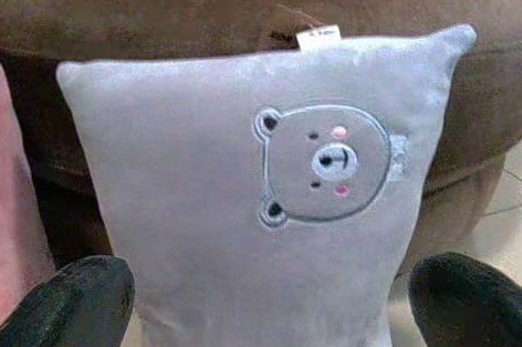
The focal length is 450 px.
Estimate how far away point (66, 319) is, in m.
0.071
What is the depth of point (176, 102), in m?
0.292
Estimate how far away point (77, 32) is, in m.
0.383
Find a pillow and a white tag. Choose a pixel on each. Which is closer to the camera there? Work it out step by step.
Pillow: at (258, 177), depth ≈ 27.9 cm
White tag: at (319, 37), depth ≈ 31.0 cm
Compare the depths: 27.9 < 31.0
Closer to the camera: pillow
